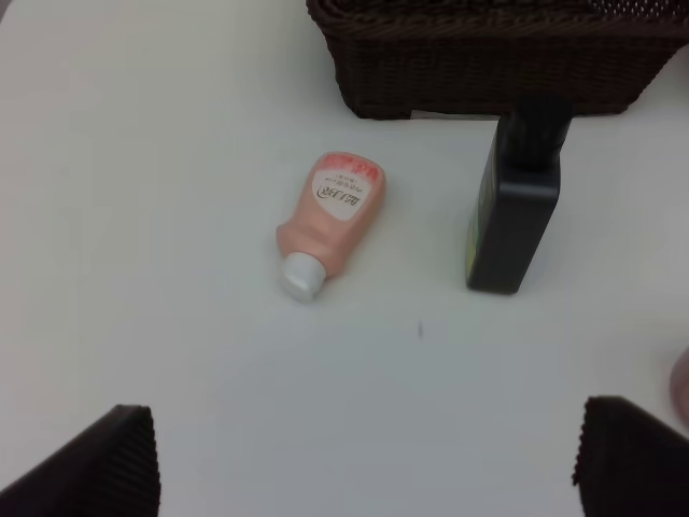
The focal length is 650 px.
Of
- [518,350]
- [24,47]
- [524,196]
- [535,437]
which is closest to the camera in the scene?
[524,196]

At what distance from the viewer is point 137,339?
40.6cm

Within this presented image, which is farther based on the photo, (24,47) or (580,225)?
(24,47)

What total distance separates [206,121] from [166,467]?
0.275 meters

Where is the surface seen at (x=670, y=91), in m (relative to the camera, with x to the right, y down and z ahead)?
(0.272, -0.146, 0.559)

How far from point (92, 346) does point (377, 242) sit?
196 millimetres

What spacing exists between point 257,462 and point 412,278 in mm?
157

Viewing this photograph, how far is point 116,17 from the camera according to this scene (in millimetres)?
589

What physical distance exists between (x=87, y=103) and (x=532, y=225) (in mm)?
365

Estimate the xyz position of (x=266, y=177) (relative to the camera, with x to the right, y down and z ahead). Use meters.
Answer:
(-0.062, -0.064, 0.488)

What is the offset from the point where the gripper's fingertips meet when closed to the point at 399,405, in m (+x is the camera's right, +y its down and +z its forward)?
(0.026, 0.054, 0.264)

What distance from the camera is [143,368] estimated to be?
39.5 centimetres

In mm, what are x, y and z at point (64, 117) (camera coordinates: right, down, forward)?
(-223, -114, 515)

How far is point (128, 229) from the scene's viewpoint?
454 mm

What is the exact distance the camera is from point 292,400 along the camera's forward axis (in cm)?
38.7

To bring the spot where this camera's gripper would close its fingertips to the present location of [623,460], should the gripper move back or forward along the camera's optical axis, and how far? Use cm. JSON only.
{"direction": "back", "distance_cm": 1.9}

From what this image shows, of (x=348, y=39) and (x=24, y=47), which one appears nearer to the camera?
(x=348, y=39)

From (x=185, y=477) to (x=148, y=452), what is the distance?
26.2 centimetres

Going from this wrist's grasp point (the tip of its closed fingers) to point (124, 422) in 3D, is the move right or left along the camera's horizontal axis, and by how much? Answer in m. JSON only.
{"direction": "left", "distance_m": 0.041}

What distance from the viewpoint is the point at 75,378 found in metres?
0.390

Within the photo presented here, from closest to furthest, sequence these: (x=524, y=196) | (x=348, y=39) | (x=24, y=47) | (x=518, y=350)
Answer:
(x=524, y=196)
(x=518, y=350)
(x=348, y=39)
(x=24, y=47)

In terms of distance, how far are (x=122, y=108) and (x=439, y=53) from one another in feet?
0.829

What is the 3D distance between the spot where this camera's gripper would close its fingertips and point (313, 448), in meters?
0.259

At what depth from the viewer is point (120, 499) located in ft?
0.343

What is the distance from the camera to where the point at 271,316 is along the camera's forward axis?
16.51 inches

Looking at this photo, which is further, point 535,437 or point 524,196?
point 535,437

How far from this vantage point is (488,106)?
1.702ft
